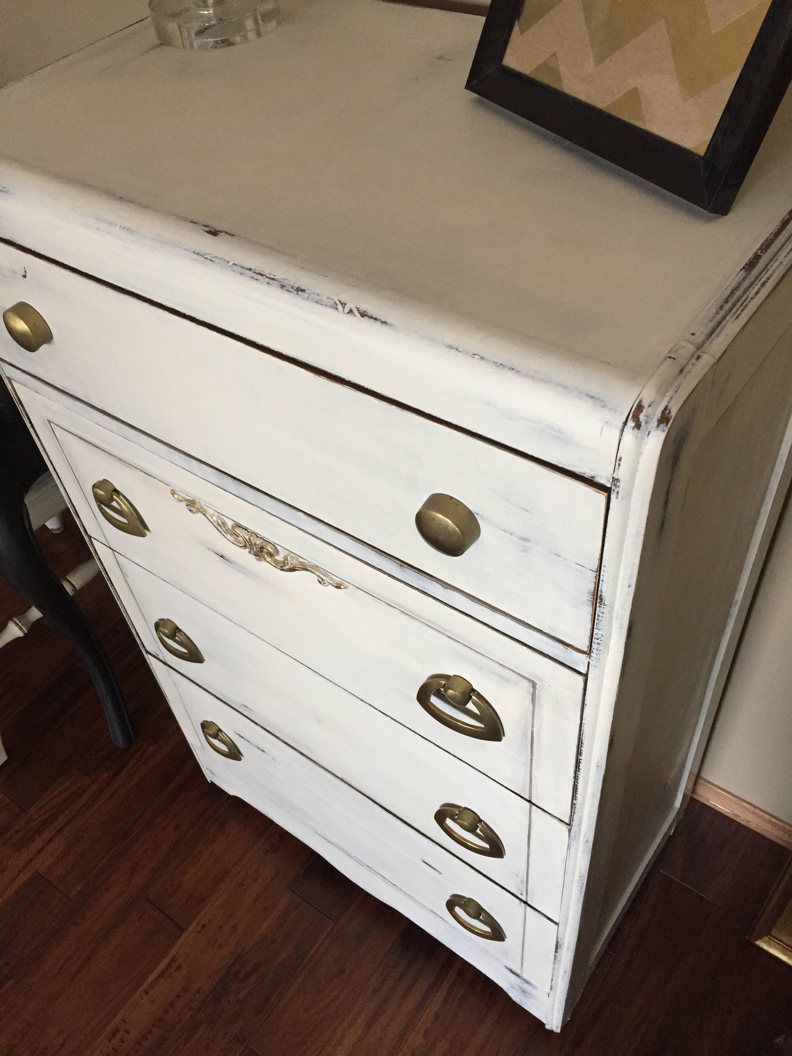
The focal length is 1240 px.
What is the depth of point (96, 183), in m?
0.974
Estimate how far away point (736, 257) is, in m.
0.862
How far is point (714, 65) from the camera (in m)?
0.870
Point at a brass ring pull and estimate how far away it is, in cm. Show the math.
Location: (461, 707)
Opposite edges: (423, 682), (503, 735)
Size in pixels = √((503 − 423)² + (735 − 682)²) = 96 px
Real size ≈ 8.2 cm
Distance from the camera = focal length × real size / size in pixels = 1240 × 8.2 / 96 = 105.9 cm
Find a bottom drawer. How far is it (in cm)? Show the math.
Location: (365, 838)
Opposite edges: (153, 663), (549, 970)
Size in pixels = √((549 − 153)² + (970 − 663)²) = 501 px
Real size ≈ 60.2 cm
Distance from the camera = focal length × real size / size in pixels = 1240 × 60.2 / 501 = 149.0 cm
